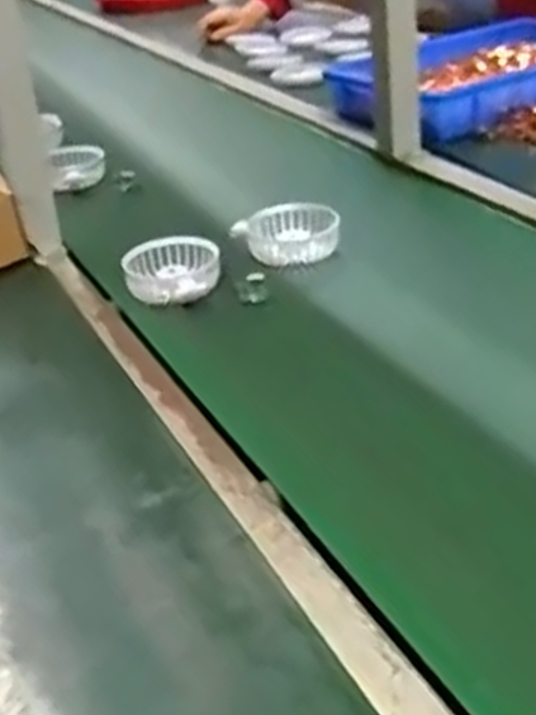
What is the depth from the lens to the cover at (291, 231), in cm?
98.8
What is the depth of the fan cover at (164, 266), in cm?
95.4
